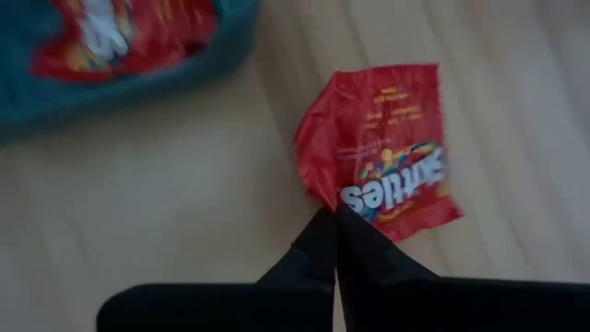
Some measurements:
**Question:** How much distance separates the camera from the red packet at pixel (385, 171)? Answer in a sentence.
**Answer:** That's 12.1 cm.

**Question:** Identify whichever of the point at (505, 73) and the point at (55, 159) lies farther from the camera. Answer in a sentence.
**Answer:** The point at (505, 73) lies farther out.

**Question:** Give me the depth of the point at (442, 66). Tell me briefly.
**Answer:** About 14.9 cm.

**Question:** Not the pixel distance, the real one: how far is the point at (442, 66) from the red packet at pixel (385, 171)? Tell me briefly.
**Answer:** Estimated: 7.0 cm.

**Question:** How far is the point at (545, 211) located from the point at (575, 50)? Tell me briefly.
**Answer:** approx 8.6 cm

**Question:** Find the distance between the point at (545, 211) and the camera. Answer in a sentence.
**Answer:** It's about 14.9 cm away.

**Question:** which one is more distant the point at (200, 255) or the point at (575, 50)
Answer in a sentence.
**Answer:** The point at (575, 50) is deeper.

